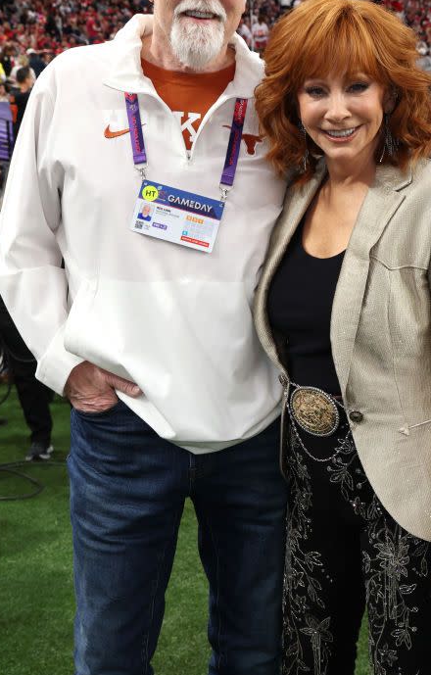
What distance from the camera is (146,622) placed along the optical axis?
5.42 feet

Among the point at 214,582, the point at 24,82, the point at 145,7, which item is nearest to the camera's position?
the point at 214,582

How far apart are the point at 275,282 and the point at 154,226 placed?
226mm

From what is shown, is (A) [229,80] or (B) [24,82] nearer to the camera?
(A) [229,80]

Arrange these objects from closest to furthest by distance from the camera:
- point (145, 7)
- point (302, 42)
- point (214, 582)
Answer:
1. point (302, 42)
2. point (214, 582)
3. point (145, 7)

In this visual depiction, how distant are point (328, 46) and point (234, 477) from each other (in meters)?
0.74

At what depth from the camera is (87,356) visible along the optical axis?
156cm

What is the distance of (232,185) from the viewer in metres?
1.61

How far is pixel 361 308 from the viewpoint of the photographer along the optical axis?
1458 millimetres

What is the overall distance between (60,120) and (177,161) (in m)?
0.21

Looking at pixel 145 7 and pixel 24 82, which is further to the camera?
pixel 145 7

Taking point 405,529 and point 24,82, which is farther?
point 24,82

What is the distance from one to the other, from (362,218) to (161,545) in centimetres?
67

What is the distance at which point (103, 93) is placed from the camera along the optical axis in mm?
1607

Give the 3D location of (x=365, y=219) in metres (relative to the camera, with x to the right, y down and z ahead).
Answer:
(0.24, -0.19, 1.47)

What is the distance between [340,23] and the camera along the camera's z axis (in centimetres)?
145

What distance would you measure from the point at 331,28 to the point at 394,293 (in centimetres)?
42

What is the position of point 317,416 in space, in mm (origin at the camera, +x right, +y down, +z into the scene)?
(170, 132, 1539)

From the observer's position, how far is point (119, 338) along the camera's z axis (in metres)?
1.55

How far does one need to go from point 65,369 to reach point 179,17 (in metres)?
0.63

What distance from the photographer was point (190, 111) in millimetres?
1621

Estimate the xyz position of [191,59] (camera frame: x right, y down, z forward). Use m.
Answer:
(-0.04, -0.47, 1.58)

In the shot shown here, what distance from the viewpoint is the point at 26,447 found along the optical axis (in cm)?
519
